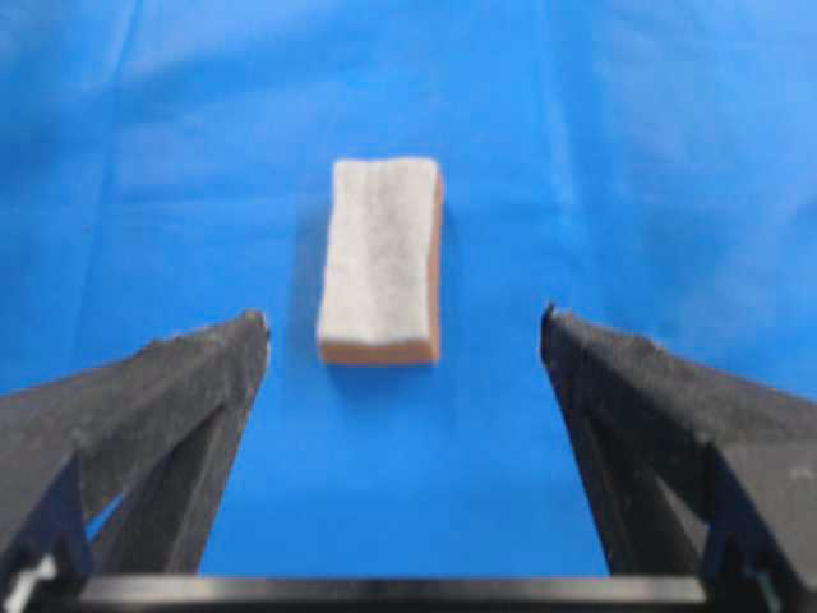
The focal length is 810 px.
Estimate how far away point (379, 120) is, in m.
0.484
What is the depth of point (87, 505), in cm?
9.3
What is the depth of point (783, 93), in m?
0.469
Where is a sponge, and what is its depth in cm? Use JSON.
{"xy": [378, 318], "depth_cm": 38.9}
